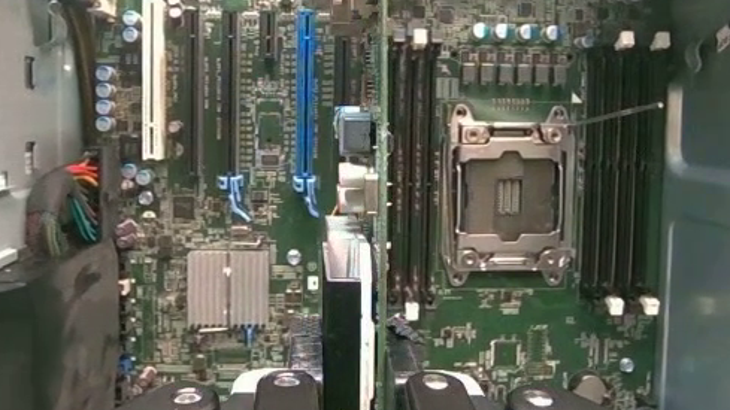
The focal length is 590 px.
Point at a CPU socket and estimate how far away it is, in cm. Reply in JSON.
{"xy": [508, 172], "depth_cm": 33.2}
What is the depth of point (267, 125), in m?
0.327
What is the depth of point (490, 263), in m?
0.332
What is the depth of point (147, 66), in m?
0.313
